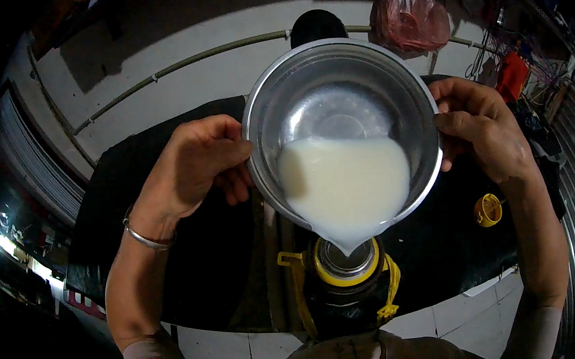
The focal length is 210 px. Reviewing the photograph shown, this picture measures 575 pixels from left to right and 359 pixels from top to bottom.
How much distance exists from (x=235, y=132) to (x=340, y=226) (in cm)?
12.7

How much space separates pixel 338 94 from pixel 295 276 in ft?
0.72

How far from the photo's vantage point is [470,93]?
0.380 ft

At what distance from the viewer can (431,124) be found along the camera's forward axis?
15.7cm

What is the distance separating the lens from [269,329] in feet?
0.98

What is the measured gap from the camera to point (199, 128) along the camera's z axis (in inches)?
6.40

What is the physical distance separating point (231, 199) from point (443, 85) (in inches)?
8.81

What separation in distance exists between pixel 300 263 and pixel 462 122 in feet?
0.74

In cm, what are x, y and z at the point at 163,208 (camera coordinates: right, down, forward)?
(-9.6, 2.1, 14.1)

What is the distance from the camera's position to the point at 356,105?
0.22 m

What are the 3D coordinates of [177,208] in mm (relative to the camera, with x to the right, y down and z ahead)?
(-87, 22, 147)

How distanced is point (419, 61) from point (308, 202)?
3.062ft

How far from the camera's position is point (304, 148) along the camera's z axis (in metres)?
0.23

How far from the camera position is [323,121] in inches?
8.98

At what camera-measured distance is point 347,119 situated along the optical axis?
0.22 metres

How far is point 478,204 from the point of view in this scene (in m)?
0.29

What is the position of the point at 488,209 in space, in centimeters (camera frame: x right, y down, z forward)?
(41.5, 5.8, 28.2)
